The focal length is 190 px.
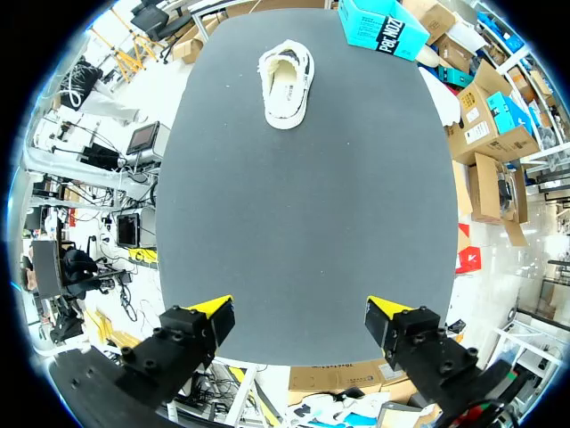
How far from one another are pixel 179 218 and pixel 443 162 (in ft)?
1.981

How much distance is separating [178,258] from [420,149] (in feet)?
1.888

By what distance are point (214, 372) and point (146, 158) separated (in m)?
1.755

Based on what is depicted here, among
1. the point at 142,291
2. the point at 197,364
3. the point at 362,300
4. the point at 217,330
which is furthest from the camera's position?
the point at 142,291

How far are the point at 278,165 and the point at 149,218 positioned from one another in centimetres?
98.8

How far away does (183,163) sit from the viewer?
1.098 feet

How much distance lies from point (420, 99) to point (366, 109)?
0.195m

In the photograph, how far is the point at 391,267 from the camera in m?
0.323

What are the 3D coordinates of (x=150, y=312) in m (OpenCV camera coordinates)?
(-1.266, 0.732, 1.122)

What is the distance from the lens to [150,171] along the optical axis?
3.063ft

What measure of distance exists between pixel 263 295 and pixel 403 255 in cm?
27.9

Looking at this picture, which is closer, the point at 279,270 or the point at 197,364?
the point at 197,364

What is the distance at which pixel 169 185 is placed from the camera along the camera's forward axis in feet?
1.098

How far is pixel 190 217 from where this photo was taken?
1.088ft

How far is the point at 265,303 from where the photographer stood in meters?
0.326

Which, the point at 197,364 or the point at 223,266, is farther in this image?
the point at 223,266

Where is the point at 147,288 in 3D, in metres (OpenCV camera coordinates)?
(-1.252, 0.506, 1.127)

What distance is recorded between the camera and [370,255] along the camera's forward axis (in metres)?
0.324

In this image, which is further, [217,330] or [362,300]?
[362,300]

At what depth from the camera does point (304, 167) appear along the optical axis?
0.328 m

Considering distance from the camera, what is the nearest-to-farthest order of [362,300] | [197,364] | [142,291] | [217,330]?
[197,364] < [217,330] < [362,300] < [142,291]

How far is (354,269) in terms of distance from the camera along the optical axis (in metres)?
0.324

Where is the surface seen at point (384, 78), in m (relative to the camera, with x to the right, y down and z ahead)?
(0.224, -0.383, 0.329)
